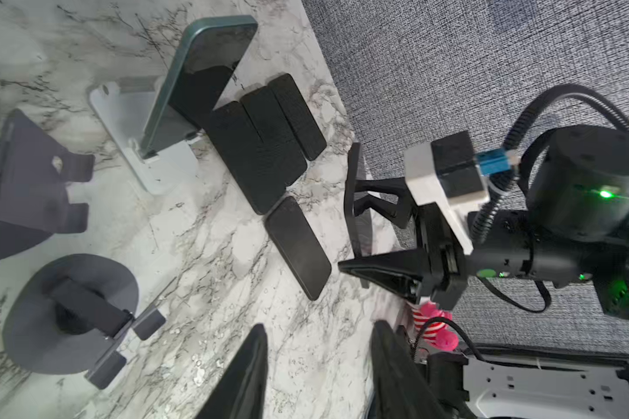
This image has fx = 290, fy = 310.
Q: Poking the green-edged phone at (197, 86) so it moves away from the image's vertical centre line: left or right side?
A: right
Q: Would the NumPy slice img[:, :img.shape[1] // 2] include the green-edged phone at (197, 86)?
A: yes
